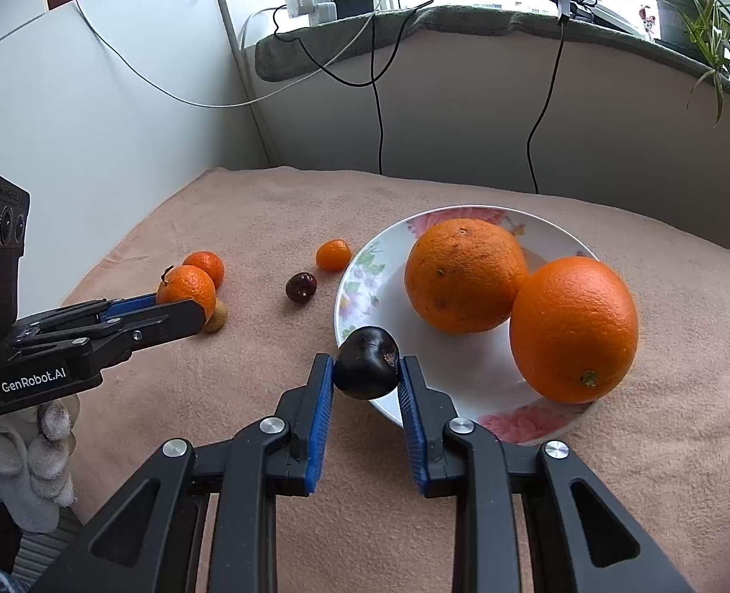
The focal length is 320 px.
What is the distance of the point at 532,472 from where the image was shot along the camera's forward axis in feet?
0.207

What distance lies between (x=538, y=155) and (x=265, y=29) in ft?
1.730

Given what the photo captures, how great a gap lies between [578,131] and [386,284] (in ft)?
1.135

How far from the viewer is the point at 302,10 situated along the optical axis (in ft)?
1.141

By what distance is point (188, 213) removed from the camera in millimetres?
380

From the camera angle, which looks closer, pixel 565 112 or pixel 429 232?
pixel 429 232

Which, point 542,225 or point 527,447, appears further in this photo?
point 542,225

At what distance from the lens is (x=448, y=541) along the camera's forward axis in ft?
0.374

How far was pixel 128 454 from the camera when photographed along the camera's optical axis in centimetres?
16.1

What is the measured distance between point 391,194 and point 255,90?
0.386 m

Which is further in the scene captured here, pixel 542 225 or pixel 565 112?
pixel 565 112

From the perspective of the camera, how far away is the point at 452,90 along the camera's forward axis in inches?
13.73

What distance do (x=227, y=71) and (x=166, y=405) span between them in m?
0.541

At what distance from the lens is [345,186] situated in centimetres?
33.7

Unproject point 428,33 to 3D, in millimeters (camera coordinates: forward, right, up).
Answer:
(301, 82, 334)

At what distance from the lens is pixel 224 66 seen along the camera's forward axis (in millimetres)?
416

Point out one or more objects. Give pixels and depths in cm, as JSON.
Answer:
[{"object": "dark plum-like fruit", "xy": [366, 354], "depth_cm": 11.1}]

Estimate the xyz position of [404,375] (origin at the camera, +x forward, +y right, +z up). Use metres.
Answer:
(0.106, 0.013, -0.027)
